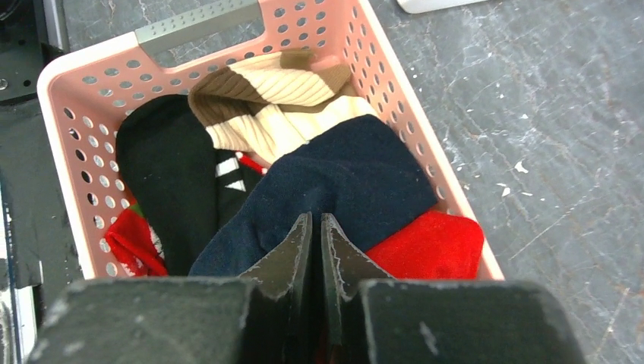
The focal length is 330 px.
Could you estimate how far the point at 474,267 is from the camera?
0.550 feet

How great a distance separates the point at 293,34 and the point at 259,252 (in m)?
0.171

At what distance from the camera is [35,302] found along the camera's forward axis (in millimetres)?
251

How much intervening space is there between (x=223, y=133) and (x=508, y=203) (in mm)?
234

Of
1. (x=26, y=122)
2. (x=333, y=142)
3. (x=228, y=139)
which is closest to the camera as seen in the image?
(x=333, y=142)

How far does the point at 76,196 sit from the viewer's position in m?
0.185

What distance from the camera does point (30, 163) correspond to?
0.888 ft

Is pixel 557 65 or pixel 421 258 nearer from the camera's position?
pixel 421 258

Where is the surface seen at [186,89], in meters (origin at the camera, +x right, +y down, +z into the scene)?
(-0.105, -0.073, 0.257)

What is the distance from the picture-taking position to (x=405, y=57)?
0.960 feet

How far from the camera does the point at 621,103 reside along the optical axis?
285mm

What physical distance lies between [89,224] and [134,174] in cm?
5.6

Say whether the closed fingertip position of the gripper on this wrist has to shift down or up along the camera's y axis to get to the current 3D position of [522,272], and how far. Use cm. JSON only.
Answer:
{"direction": "down", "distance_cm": 5.4}

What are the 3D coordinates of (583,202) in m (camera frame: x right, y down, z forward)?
(0.218, 0.016, 0.269)

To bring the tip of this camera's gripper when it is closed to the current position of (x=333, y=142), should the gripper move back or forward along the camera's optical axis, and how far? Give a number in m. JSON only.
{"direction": "forward", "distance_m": 0.054}

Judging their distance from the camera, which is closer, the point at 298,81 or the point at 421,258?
the point at 421,258

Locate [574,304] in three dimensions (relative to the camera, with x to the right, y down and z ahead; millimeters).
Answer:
(199, 95, 254)

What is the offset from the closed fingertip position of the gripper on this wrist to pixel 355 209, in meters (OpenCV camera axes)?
(0.019, -0.003, 0.016)

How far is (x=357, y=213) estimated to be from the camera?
16.4cm

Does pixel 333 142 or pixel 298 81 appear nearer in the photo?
pixel 333 142

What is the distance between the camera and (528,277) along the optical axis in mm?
258

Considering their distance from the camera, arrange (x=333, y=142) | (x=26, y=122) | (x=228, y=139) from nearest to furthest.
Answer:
(x=333, y=142)
(x=228, y=139)
(x=26, y=122)

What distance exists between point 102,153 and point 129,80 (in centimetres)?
5.4

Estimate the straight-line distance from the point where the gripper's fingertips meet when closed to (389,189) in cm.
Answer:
5.3

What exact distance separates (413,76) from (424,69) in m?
0.012

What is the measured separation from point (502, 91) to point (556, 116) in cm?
5.0

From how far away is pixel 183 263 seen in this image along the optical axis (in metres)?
0.222
